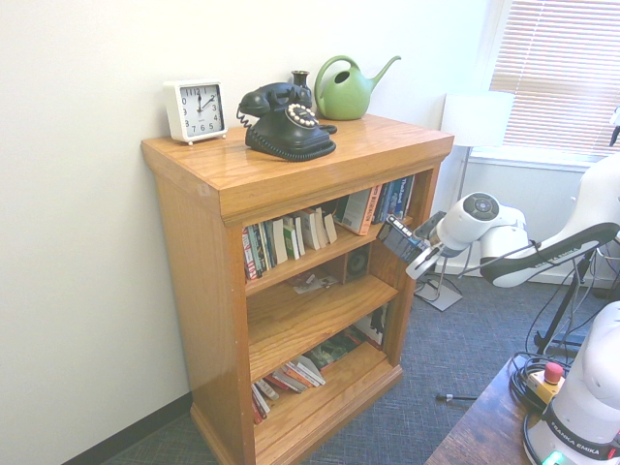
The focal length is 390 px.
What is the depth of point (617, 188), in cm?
60.5
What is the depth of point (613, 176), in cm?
61.0
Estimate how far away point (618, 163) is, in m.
0.610
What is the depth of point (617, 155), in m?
0.625
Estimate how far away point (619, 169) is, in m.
0.604
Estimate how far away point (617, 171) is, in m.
0.606
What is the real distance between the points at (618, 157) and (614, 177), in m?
0.038
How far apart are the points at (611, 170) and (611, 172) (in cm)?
0.3
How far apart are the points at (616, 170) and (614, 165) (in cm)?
1.1
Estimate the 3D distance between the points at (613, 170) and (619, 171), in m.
0.011
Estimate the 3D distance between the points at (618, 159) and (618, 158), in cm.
0.3
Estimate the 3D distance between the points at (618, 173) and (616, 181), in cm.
1.2
